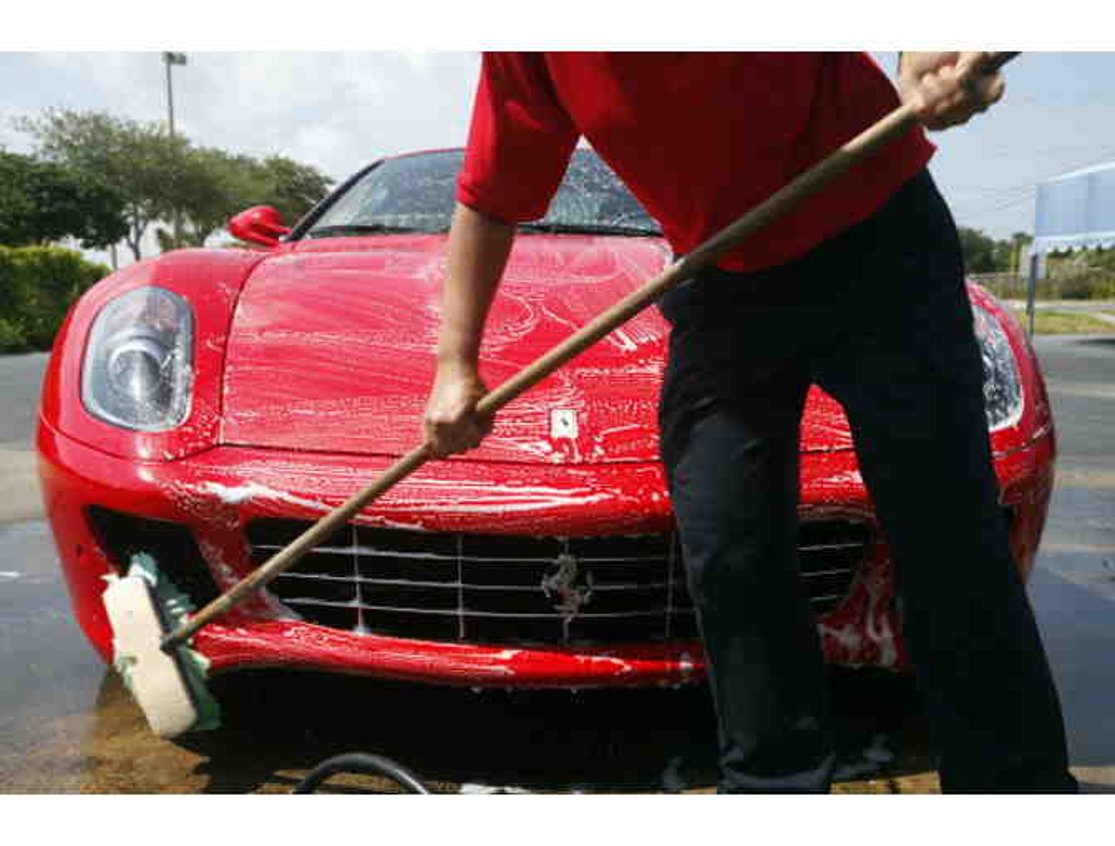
What's the distance between the black hose at pixel 360,767 and the black trousers at pixel 910,476? Roughly is fine.
=> 1.1 metres
please estimate depth for the long-handled brush at pixel 138,591
Roughly is fine.
=> 2.9 metres
I'd like the real length of the long-handled brush at pixel 138,591, please. Roughly is fine.
=> 1.9 metres
Looking at the picture, what's the actual width of the black trousers at pixel 910,476? Roughly is fine.
=> 0.5 metres
What's the end-to-end length of the front bumper at pixel 453,508? Roughly is fine.
=> 1.8 metres
